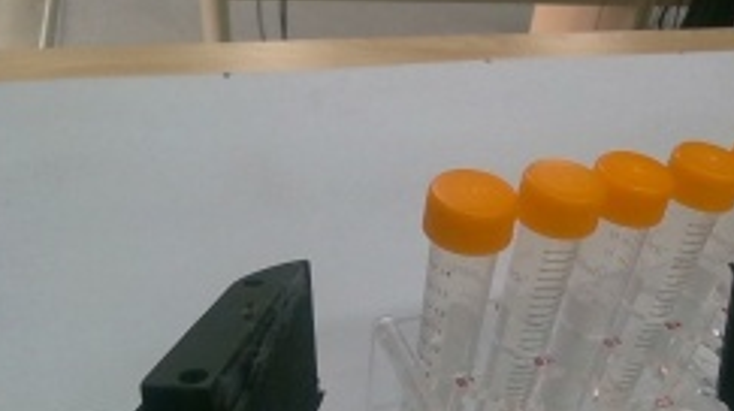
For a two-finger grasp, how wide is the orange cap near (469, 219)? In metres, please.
approx. 0.020 m
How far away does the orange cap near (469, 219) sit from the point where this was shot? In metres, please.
approx. 0.142 m
